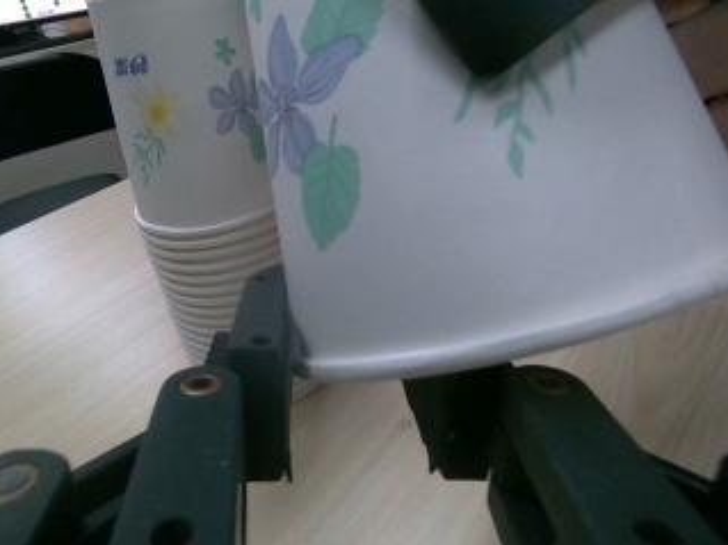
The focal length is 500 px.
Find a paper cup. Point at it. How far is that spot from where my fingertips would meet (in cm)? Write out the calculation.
Where the fingertips would meet: pixel (341, 306), depth ≈ 11.4 cm
Paper cup: pixel (514, 210), depth ≈ 7.6 cm
Ahead = object depth - fingertip depth = 7.6 - 11.4 = -3.8 cm
Right of the fingertips ≈ 2.4 cm
Down from the fingertips ≈ -1.7 cm
Straight-line distance = √(ahead² + right² + down²) = √((-3.8)² + 2.4² + (-1.7)²) = 4.8 cm
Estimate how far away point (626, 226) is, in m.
0.074
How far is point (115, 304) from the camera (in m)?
0.345
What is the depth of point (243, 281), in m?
0.204
